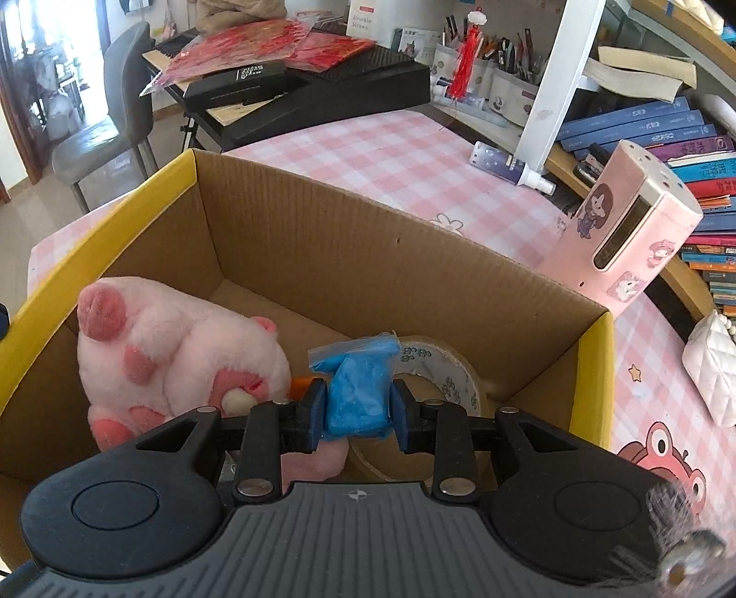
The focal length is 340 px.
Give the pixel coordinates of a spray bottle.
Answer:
(511, 166)

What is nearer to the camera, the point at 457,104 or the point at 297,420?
the point at 297,420

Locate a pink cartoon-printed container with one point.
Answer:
(630, 230)

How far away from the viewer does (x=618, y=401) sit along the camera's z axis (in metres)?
0.225

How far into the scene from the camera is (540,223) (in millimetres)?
344

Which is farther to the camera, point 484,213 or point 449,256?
point 484,213

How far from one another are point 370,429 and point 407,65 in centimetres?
56.1

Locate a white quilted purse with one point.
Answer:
[713, 364]

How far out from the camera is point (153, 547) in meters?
0.036

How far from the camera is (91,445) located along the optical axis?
0.149 metres

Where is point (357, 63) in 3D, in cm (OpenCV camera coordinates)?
(0.4, -38.8, 45.2)

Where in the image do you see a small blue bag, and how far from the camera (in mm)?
[359, 387], 127 mm

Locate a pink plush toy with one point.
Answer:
(180, 364)

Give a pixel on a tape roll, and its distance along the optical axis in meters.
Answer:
[442, 368], 0.200 meters

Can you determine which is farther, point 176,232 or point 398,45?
point 398,45

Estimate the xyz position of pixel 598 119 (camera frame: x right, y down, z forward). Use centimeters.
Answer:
(33.0, -25.2, 32.7)

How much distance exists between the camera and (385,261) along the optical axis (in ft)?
0.549

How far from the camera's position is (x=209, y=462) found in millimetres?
71

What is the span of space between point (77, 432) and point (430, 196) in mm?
366

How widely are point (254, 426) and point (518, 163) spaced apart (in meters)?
0.419

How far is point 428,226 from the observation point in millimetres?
143

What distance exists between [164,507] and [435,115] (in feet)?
1.928

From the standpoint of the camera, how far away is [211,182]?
17.5cm
